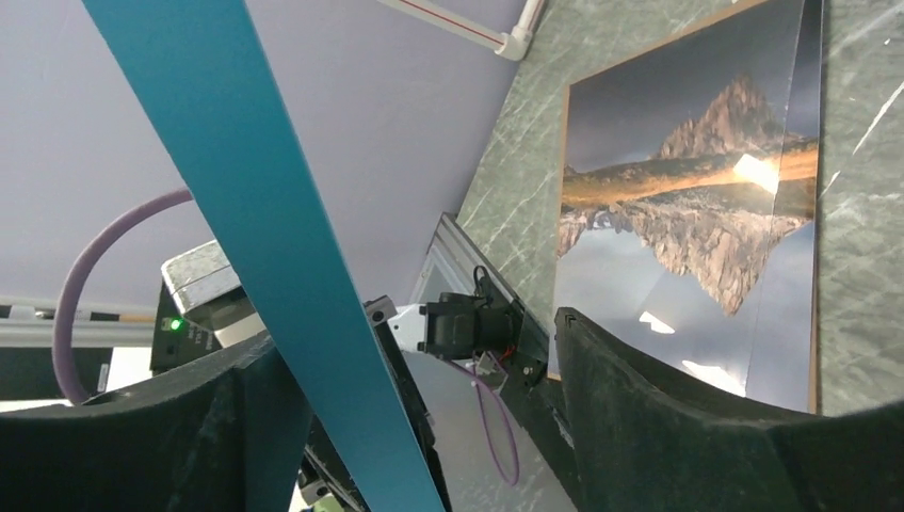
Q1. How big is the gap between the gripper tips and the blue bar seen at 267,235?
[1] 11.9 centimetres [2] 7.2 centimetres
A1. [2] 7.2 centimetres

